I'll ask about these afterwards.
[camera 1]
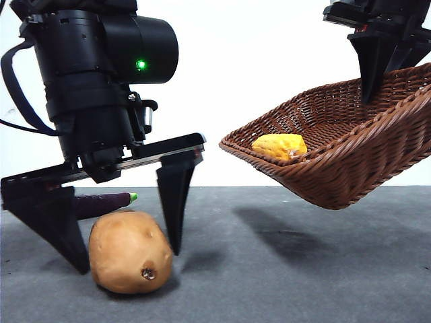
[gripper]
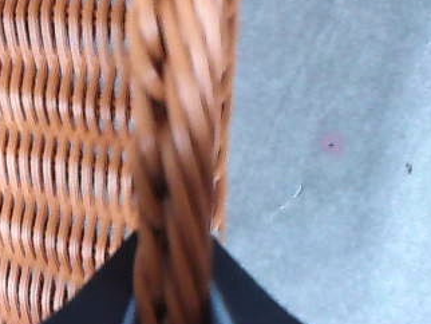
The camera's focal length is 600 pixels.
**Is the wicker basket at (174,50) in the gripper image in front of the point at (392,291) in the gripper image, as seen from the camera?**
Yes.

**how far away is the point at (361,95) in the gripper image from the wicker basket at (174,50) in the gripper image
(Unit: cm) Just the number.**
21

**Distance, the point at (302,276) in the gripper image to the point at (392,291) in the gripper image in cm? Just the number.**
4

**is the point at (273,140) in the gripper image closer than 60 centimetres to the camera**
Yes.

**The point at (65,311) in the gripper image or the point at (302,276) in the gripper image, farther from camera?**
point at (302,276) in the gripper image

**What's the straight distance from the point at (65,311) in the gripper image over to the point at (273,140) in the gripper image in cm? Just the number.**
21

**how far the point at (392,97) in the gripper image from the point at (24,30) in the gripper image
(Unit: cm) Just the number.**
18

